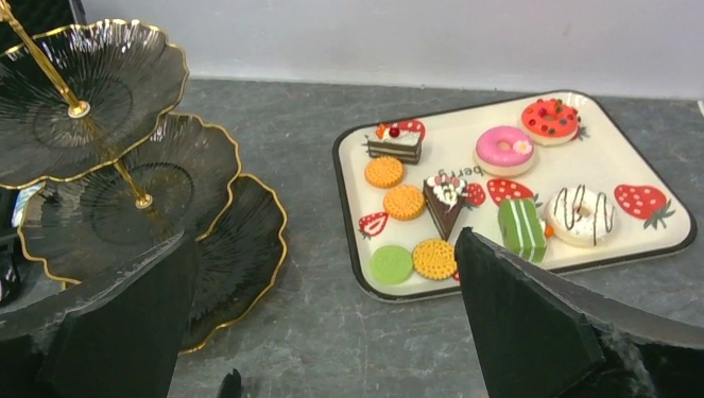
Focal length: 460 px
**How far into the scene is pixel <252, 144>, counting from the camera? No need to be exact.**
65 cm

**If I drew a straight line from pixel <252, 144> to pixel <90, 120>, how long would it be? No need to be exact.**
32 cm

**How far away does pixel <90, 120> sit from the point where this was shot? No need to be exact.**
33 cm

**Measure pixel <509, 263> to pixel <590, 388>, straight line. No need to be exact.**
4 cm

